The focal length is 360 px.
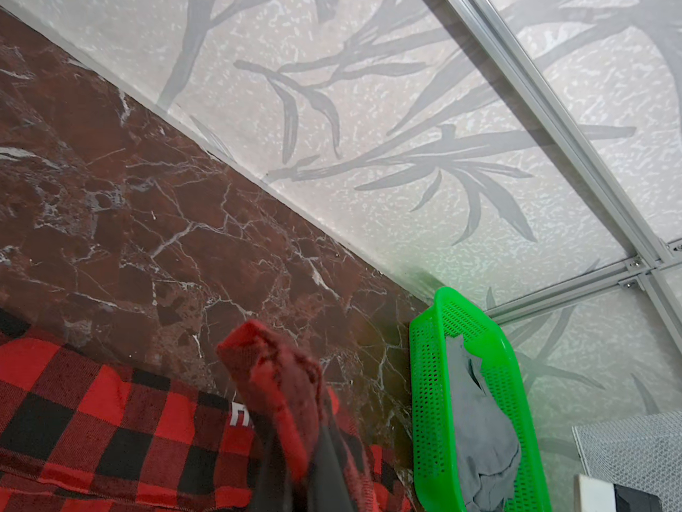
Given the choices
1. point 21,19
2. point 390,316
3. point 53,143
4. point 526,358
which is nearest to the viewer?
point 53,143

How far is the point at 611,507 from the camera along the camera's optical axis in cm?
27.1

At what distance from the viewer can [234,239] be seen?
52.3 centimetres

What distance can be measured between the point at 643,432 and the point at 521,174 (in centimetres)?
39.9

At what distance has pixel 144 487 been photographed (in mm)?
314

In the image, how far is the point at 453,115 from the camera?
1.786 feet

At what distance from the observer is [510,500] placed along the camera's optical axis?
661 millimetres

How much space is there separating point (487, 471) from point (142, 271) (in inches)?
24.84

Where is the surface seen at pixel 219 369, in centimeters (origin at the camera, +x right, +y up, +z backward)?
(-15.1, -12.9, -42.8)

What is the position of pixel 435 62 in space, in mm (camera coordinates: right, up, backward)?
(125, 245, -489)

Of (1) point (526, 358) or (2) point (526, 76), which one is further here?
(1) point (526, 358)

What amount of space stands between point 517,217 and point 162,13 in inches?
25.76

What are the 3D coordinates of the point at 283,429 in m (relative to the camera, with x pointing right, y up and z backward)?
(-0.012, -0.033, -0.074)

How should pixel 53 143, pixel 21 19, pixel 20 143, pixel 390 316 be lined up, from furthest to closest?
pixel 390 316 > pixel 21 19 > pixel 53 143 > pixel 20 143

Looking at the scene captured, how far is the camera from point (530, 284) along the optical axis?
2.712 feet

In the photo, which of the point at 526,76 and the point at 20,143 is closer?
the point at 20,143

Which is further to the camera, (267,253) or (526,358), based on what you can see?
(526,358)

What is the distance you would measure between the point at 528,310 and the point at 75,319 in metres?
0.85

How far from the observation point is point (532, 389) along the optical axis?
2.560 feet

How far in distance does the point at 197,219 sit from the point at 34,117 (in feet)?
0.72

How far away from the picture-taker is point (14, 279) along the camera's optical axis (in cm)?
31.4

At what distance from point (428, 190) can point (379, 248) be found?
0.17 meters

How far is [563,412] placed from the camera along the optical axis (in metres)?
0.73
